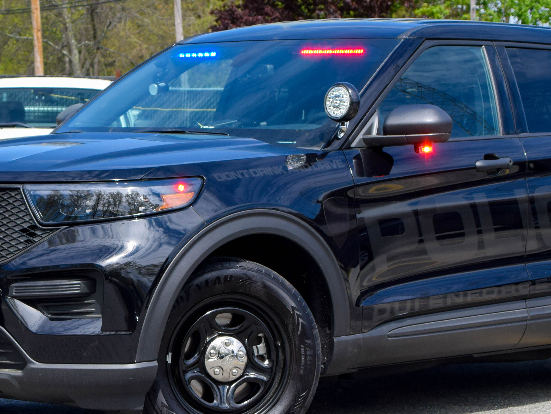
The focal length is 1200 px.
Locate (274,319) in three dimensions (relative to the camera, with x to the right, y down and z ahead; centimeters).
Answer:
(-1, 47, 505)

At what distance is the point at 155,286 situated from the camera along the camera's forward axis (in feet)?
15.3

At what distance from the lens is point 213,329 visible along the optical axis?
16.3 feet

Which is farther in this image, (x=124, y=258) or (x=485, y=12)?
(x=485, y=12)

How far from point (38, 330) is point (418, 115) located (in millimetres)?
1881

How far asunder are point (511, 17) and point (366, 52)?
43.8 metres

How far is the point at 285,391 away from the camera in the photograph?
5082 mm

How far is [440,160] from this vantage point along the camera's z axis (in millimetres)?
5643

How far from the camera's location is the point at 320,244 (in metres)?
5.16

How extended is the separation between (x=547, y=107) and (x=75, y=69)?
54.2 m

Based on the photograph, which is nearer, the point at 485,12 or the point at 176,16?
the point at 176,16

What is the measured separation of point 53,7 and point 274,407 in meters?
54.6

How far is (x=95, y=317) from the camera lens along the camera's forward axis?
4622 millimetres

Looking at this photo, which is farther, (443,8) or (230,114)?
(443,8)

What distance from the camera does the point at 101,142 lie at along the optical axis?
532 cm

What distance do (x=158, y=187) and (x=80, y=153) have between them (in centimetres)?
42

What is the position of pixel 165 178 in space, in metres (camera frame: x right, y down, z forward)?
(-0.44, -0.11, 4.79)

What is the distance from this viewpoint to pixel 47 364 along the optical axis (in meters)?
4.62

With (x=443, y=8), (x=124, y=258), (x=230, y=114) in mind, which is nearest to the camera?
(x=124, y=258)

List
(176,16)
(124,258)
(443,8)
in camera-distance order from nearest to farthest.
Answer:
(124,258), (176,16), (443,8)

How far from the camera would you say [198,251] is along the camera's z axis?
476 cm

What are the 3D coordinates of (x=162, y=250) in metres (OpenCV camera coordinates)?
(-0.44, 0.17, 4.68)

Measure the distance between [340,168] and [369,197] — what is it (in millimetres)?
193
